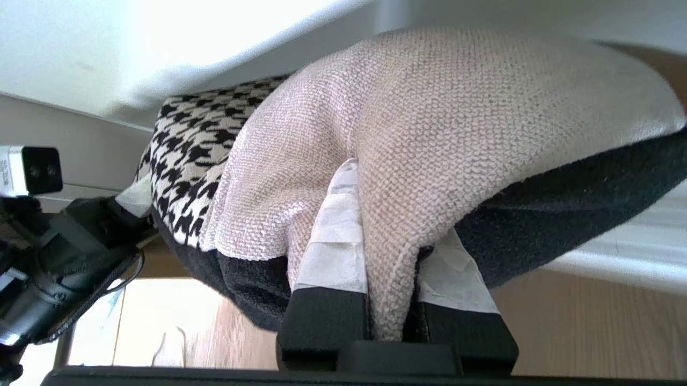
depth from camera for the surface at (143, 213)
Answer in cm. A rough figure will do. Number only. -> 29
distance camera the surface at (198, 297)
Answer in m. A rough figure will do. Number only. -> 1.34
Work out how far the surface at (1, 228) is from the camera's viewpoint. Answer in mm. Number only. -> 296
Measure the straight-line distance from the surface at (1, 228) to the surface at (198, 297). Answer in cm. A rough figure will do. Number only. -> 115
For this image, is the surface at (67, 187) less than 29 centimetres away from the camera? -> No.
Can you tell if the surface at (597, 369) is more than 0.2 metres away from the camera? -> Yes.
